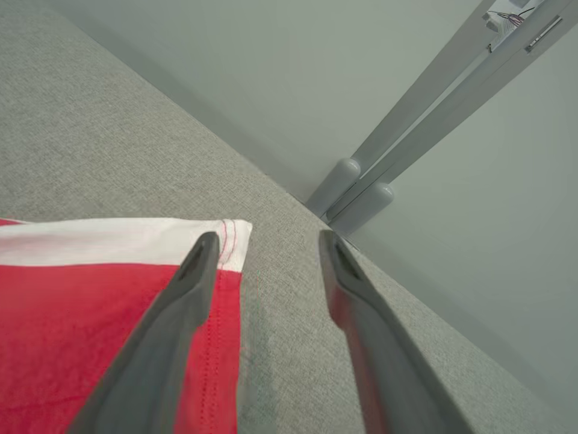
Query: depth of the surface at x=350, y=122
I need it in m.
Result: I'd estimate 0.452 metres.
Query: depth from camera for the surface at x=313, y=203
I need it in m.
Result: Looks like 0.582 metres.
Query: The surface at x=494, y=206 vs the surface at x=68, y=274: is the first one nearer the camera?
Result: No.
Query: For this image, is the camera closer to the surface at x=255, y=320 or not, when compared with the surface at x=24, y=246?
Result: No.
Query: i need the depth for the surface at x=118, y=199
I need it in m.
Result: 0.174 metres.
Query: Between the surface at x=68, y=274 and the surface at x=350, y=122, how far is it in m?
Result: My estimate is 0.412 metres.
